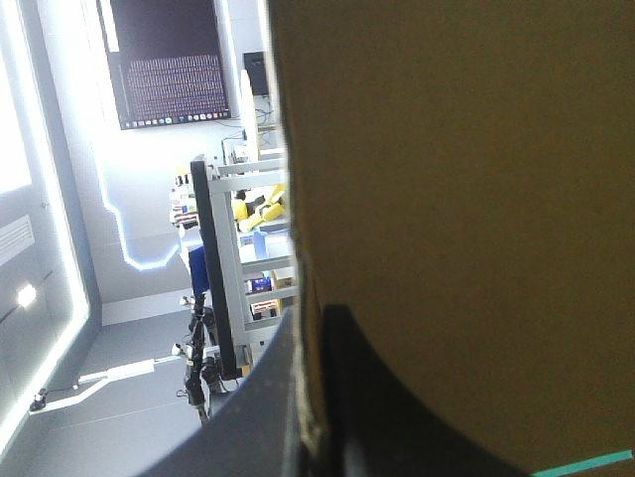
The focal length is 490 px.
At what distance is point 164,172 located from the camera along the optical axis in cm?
446.8

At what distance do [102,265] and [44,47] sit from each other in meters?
1.92

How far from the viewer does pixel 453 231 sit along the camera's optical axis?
0.557 ft

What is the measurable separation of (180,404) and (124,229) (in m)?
1.73

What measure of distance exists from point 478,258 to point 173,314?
481.4 cm

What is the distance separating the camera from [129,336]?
4.38 m

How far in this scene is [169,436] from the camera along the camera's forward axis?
3.32m

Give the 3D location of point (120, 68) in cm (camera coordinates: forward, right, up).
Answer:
(420.8, -164.0, 124.3)

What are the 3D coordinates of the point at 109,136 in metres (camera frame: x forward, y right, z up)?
(4.311, -1.778, 0.676)

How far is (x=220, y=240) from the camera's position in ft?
5.21

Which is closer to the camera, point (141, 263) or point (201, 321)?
point (201, 321)

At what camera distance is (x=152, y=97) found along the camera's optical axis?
430.9 cm

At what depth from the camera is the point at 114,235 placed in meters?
4.50

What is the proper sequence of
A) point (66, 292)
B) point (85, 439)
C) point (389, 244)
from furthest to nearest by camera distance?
1. point (66, 292)
2. point (85, 439)
3. point (389, 244)

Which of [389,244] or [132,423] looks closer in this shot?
[389,244]

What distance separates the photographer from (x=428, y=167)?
168mm

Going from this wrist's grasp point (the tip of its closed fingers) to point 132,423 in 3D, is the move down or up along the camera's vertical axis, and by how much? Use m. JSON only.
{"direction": "down", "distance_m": 1.423}

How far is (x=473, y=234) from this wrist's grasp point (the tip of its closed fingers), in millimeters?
78

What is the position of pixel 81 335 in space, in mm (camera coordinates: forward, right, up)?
(4154, -1942, -1018)

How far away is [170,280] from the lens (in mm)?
4701

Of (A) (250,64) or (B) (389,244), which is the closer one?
(B) (389,244)

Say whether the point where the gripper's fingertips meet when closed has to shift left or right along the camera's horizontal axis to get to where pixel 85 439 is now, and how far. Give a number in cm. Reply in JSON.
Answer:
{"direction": "left", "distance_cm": 152.8}

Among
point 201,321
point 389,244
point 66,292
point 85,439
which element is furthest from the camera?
point 66,292

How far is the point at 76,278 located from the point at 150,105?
1.63 m

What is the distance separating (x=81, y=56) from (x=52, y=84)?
341 millimetres

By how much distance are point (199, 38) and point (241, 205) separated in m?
2.16

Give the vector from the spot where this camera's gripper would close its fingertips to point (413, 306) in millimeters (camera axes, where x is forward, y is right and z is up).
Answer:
(47, 32, 0)
